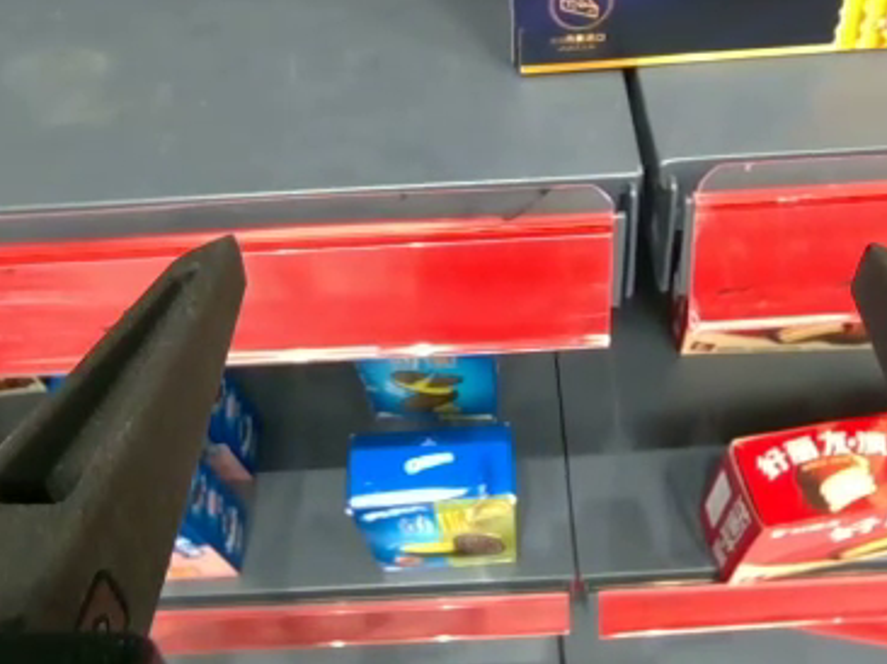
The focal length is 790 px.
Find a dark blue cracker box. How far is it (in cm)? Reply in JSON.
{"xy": [430, 476], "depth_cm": 45.3}
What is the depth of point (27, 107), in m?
0.229
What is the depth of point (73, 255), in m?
0.204
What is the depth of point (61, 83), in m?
0.235
